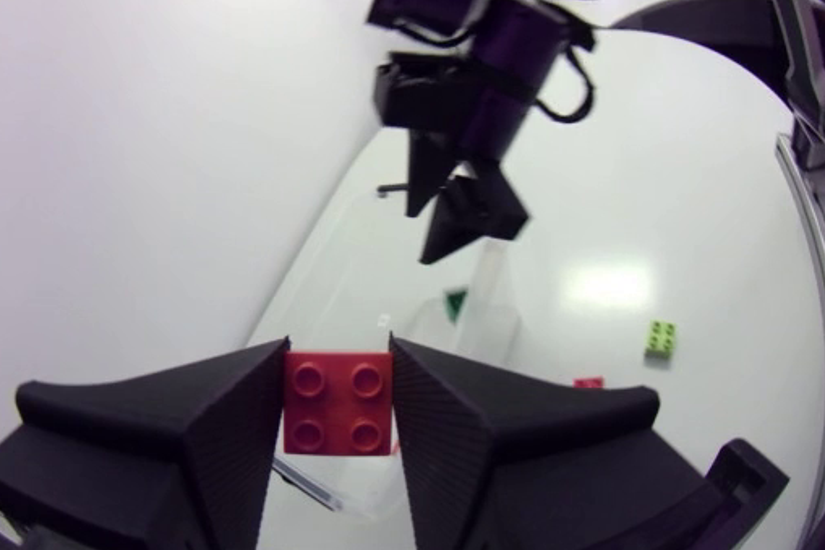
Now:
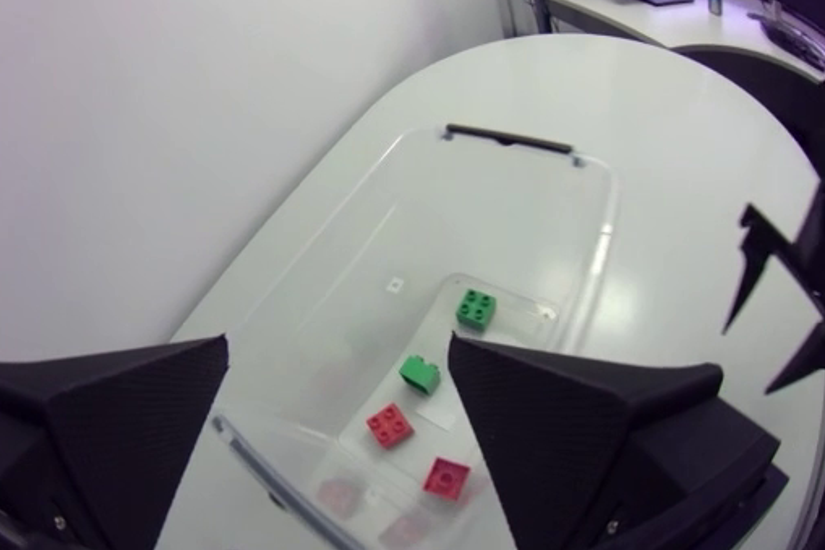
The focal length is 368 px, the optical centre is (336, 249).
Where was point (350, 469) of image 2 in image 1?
[367, 474]
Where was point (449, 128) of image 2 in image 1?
[380, 189]
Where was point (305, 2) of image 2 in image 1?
[267, 94]
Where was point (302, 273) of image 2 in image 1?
[289, 323]
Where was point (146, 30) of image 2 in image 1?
[141, 153]
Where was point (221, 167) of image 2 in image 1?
[228, 253]
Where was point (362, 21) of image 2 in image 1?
[321, 96]
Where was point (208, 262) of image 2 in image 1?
[233, 333]
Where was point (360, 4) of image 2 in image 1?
[316, 80]
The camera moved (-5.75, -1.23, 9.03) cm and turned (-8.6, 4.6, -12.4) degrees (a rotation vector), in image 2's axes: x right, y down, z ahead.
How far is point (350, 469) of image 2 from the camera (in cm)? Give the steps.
Same point in image 1: (367, 474)
Lens distortion: too large to triangulate
Estimated depth ≈ 30.4 cm
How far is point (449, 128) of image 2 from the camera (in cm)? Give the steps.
Same point in image 1: (380, 189)
Lens distortion: too large to triangulate
Estimated depth ≈ 27.5 cm
